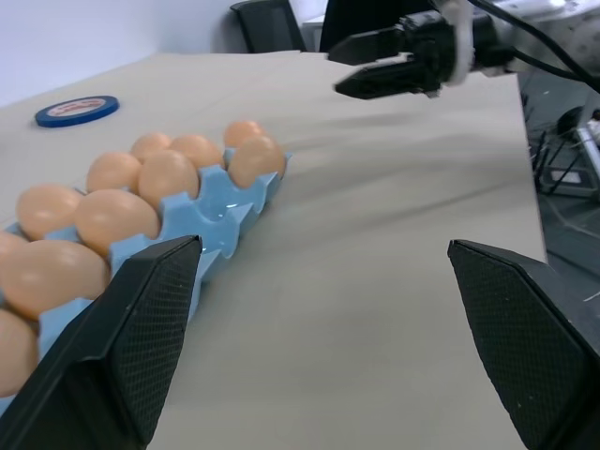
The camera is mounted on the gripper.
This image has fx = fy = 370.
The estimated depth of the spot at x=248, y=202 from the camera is 27 cm.
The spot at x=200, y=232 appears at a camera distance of 23 cm.
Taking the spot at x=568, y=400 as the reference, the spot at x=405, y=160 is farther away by 28 cm.
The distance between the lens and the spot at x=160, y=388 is 7 cm.
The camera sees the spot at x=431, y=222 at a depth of 26 cm.
